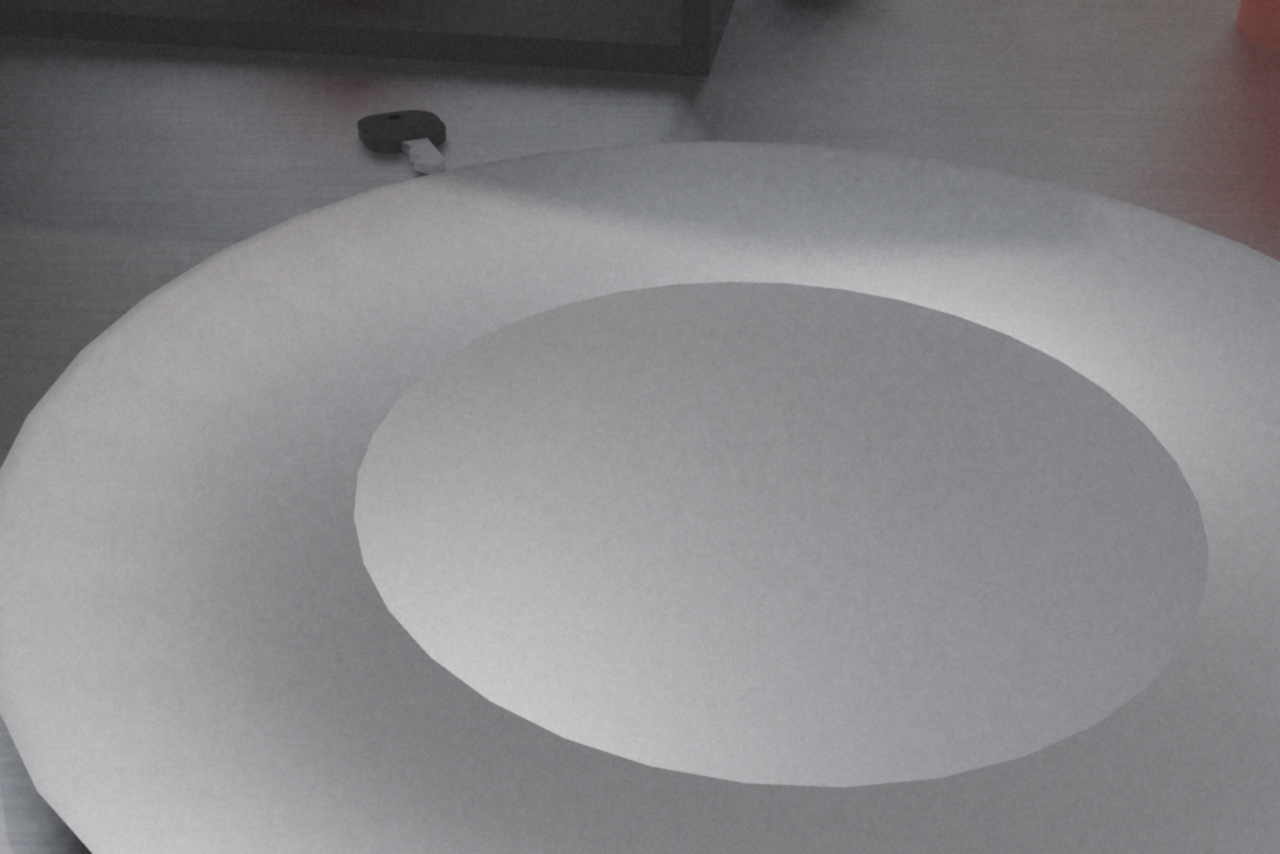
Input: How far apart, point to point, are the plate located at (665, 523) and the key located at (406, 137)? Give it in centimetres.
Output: about 18.7 cm
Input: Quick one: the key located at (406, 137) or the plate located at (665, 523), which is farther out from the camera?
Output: the key
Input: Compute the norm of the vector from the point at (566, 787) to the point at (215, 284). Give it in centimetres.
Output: about 14.0 cm
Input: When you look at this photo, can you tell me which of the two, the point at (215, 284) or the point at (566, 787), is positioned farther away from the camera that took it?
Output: the point at (215, 284)
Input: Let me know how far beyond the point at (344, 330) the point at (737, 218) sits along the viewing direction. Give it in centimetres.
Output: about 4.5 cm
